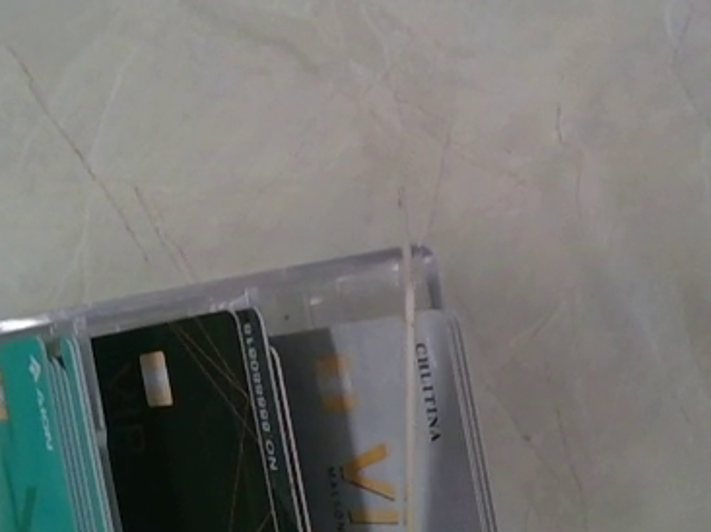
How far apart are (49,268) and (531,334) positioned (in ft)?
0.412

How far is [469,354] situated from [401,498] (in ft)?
0.227

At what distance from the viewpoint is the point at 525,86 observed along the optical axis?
0.209 m

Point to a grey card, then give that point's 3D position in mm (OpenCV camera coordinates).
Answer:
(366, 443), at (2, 33, 142)

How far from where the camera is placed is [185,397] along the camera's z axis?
0.146 metres

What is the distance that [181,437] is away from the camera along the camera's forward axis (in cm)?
14.6

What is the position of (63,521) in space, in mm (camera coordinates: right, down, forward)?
(-57, 50, 149)

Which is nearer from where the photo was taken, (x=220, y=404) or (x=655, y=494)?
(x=220, y=404)

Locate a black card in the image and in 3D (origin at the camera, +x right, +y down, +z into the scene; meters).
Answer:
[201, 459], at (-0.029, 0.037, 0.145)

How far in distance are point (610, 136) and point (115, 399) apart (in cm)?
14.6

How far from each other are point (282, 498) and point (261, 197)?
87mm

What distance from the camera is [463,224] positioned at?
205 millimetres

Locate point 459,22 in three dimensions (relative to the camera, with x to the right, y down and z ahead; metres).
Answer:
(0.028, -0.066, 0.209)

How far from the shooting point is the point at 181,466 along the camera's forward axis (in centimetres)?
14.6

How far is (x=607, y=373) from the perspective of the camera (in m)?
0.205

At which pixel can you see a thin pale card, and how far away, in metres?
(410, 422), 0.136 metres

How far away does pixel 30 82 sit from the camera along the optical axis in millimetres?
199

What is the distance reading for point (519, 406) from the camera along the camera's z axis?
0.665ft

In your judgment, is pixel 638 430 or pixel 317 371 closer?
pixel 317 371
